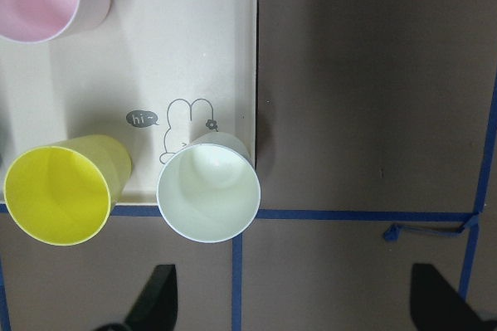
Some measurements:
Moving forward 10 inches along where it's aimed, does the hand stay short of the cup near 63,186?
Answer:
no
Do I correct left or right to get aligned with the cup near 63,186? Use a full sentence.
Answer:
In this image, the cup near 63,186 sits on the gripper's left.
